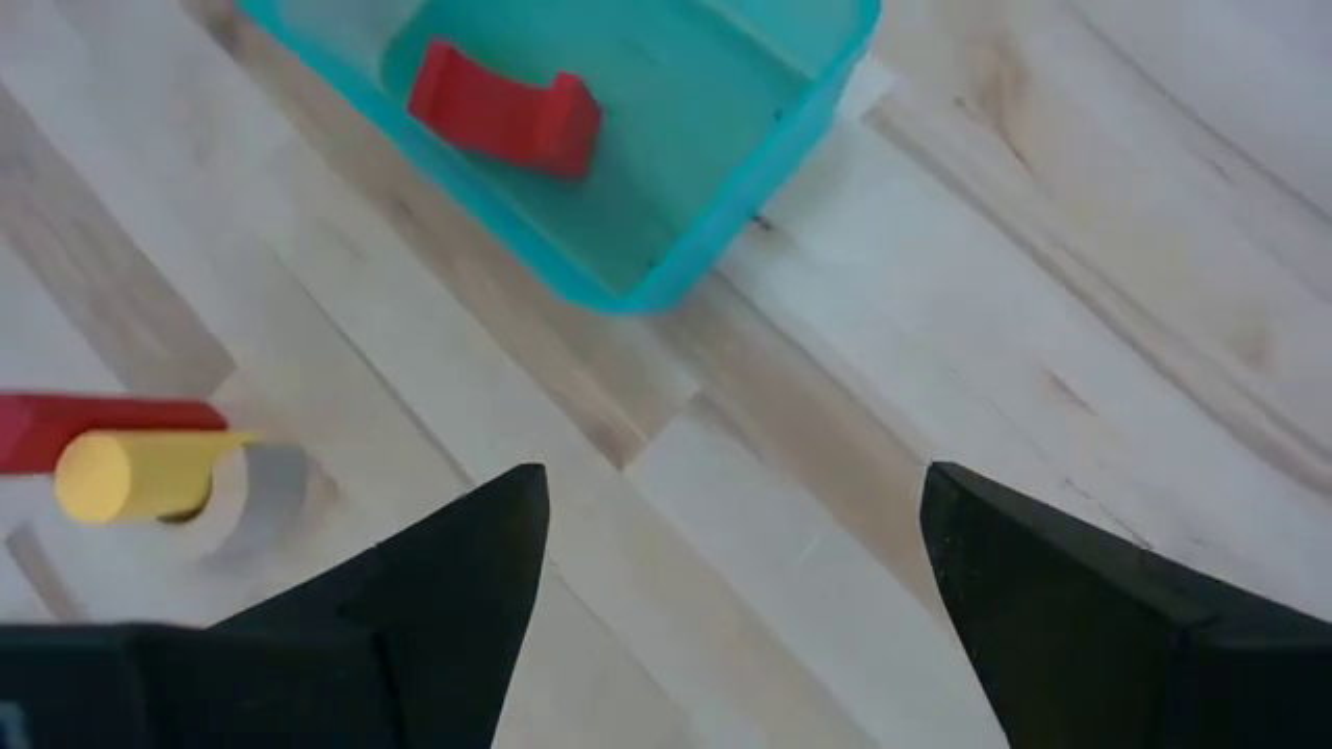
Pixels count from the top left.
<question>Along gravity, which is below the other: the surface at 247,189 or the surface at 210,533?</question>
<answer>The surface at 247,189.</answer>
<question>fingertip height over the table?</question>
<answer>About 13.4 cm.</answer>
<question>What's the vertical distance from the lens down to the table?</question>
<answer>About 24.4 cm.</answer>
